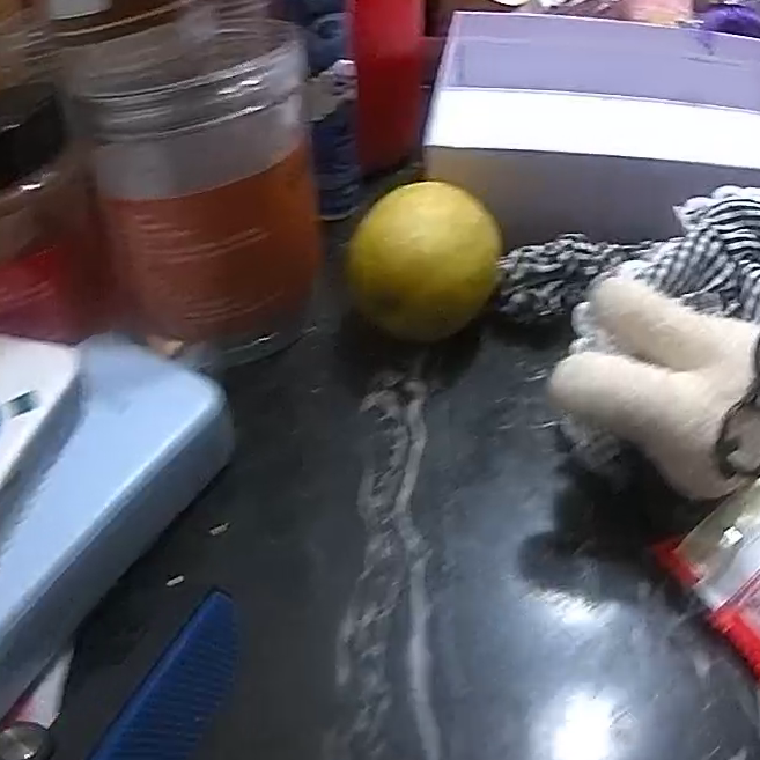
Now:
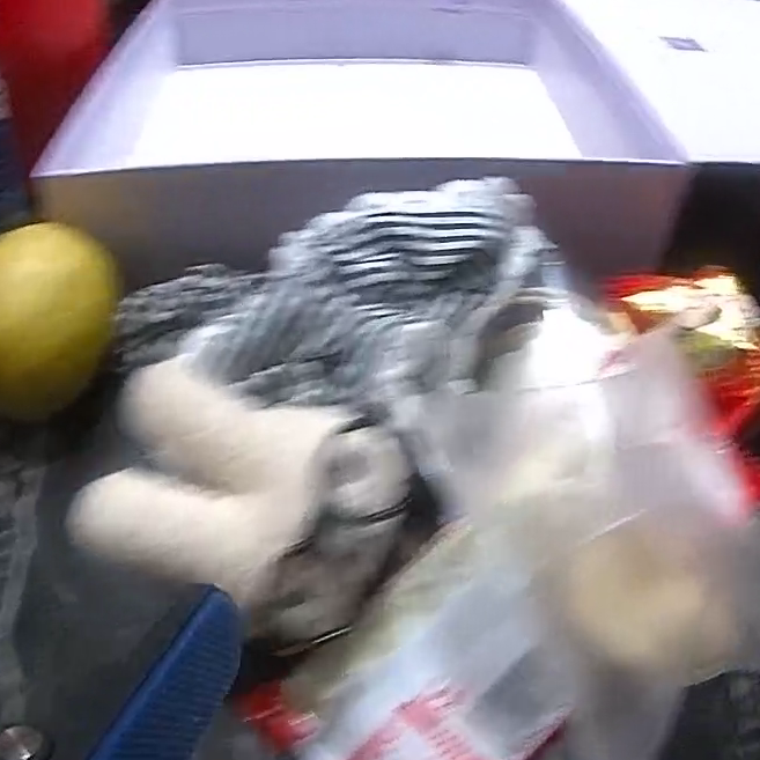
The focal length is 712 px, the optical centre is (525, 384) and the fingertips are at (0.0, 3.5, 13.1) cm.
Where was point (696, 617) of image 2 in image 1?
out of view
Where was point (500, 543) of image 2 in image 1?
out of view
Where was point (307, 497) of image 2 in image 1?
[748, 371]
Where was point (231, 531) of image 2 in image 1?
[692, 391]
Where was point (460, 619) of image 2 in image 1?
out of view
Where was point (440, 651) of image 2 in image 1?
out of view
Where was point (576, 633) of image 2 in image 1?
out of view
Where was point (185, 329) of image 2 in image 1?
[570, 277]
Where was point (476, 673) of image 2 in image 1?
out of view
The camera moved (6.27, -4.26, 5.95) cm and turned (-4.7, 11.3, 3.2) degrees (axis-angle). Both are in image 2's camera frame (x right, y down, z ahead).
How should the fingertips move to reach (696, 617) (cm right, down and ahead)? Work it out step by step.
Match in image 1: out of view, so can't triangulate
Depth by eye ~ 14.9 cm
Right of the camera ~ 3.8 cm
Down from the camera ~ 5.2 cm
Offset = (right, down, depth) - fingertips = (3.8, 5.2, 14.9) - (0.0, 3.5, 13.1) = (3.8, 1.7, 1.8) cm
Would closing now pinch that exact spot? no
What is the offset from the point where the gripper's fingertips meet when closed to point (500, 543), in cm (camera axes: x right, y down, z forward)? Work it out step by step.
Match in image 1: out of view, so can't triangulate
Depth by eye ~ 13.2 cm
Right of the camera = (x - centre x) * depth / focal length = (500 - 525) * 13.2 / 712 = -0.5 cm
Down from the camera = (y - centre y) * depth / focal length = (543 - 384) * 13.2 / 712 = 2.9 cm
Offset = (right, down, depth) - fingertips = (-0.5, 2.9, 13.2) - (0.0, 3.5, 13.1) = (-0.5, -0.6, 0.1) cm
Would closing now pinch that exact spot? yes
